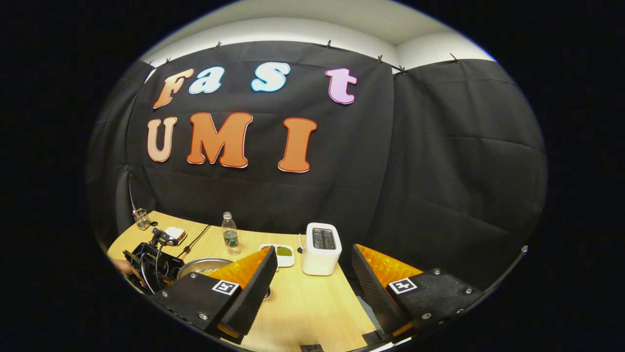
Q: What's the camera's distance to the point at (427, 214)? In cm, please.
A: It's about 60.2 centimetres away.
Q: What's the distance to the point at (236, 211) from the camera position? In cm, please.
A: The point at (236, 211) sits about 82.8 centimetres away.
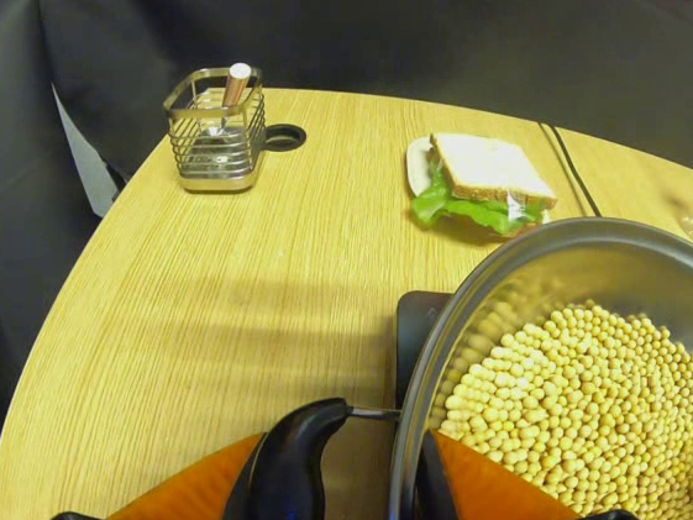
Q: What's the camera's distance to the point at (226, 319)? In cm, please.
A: It's about 24.9 centimetres away.
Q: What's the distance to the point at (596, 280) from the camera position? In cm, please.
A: The point at (596, 280) sits about 19.6 centimetres away.
